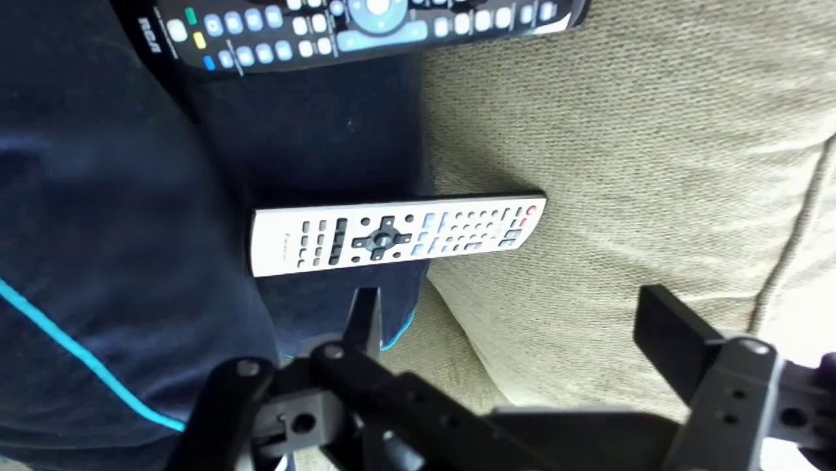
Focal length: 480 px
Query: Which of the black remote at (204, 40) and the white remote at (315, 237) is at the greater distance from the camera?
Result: The white remote is deeper.
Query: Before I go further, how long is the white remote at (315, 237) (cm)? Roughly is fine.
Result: Probably 18 cm.
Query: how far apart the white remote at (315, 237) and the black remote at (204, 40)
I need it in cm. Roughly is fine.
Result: It's about 11 cm.
